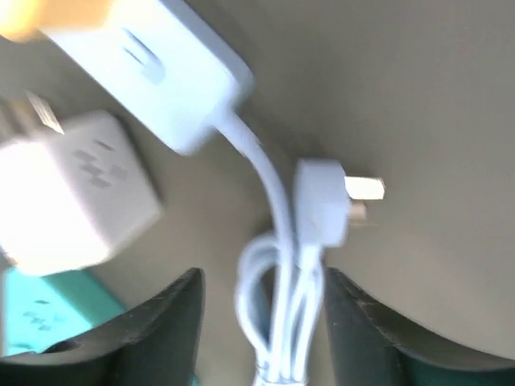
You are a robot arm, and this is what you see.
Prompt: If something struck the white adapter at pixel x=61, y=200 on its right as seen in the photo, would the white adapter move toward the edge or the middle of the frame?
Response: The edge

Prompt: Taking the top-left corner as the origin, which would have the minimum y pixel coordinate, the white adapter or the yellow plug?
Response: The yellow plug

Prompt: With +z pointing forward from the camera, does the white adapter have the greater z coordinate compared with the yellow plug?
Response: Yes

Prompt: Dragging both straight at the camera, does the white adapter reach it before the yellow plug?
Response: No

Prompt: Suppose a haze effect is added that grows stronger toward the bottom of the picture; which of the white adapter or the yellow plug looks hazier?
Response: The white adapter

